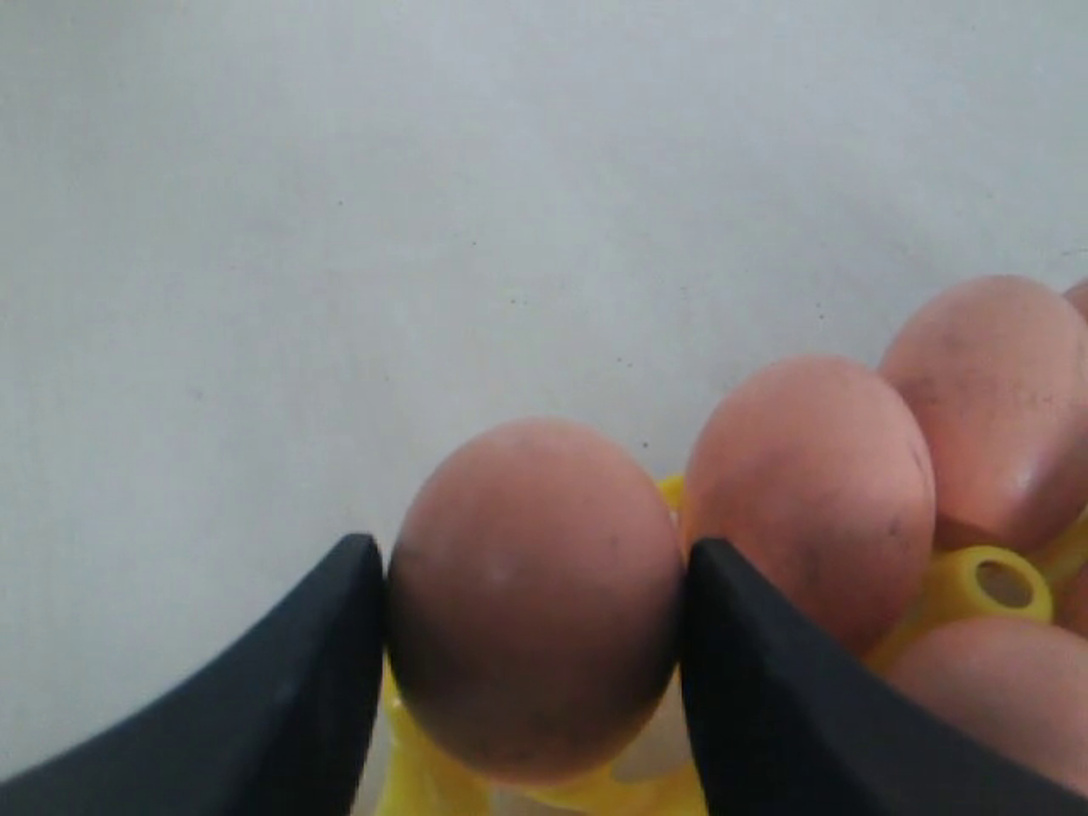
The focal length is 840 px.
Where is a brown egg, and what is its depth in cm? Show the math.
Position in the image: (538, 560)
Edge pixels: (536, 420), (536, 782)
Span in the image = 782 - 420 = 362 px
Physical span: about 4.6 cm
Distance = focal length * physical span / span in the image = 840 * 4.6 / 362 = 10.7 cm
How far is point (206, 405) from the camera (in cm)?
22.8
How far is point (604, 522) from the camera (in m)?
0.103
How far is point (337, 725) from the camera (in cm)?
9.5
